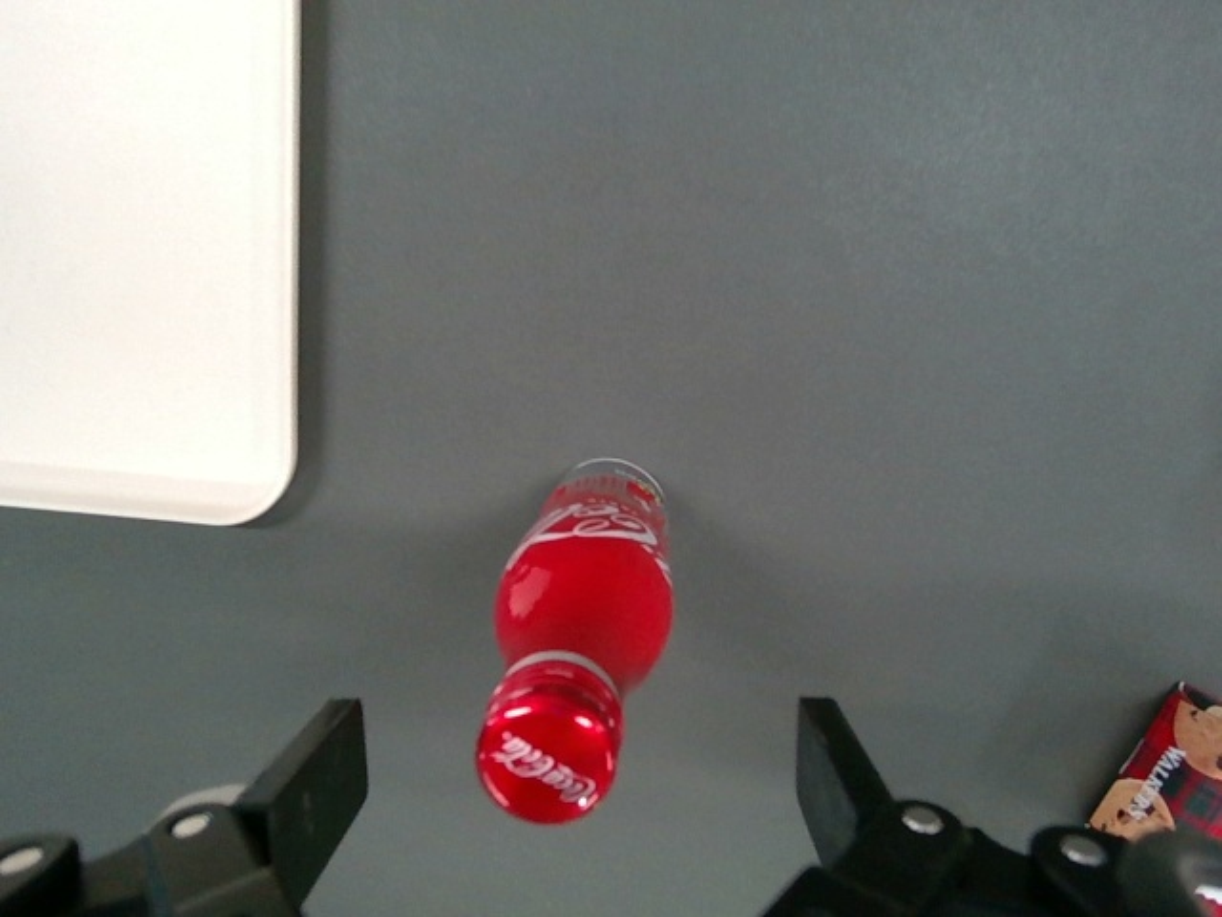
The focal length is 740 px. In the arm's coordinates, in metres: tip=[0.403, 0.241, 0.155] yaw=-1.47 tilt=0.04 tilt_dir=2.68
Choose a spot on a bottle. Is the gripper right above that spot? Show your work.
Bottle: pixel (583, 597)
Spot straight below the gripper: (573, 712)
Gap right in the picture ~ -0.001 m
Gap up in the picture ~ 0.011 m
Picture right, in the arm's axes = (cos(yaw), sin(yaw)) = (cos(-1.47), sin(-1.47)) = (0.101, -0.995)
Picture up, in the arm's axes = (-sin(yaw), cos(yaw)) = (0.995, 0.101)
Move = gap right * picture right + gap up * picture up = -0.001 * (0.101, -0.995) + 0.011 * (0.995, 0.101) = (0.011, 0.002) m
New position = tip + move = (0.403, 0.241) + (0.011, 0.002) = (0.414, 0.243) m
Distance to move = sqrt(0.011**2 + 0.002**2) = 0.011 m
Lined up (within 0.02 m)? 0.011 < 0.02, so yes
